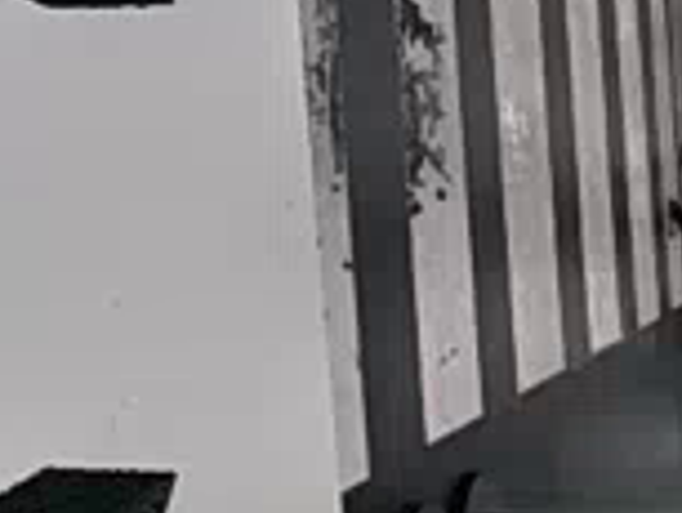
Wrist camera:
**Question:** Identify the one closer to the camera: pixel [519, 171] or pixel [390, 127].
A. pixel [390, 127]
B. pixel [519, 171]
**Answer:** A

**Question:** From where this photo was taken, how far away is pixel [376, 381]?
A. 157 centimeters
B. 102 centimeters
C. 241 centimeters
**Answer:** C

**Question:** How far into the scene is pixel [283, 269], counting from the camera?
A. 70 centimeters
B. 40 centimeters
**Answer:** A

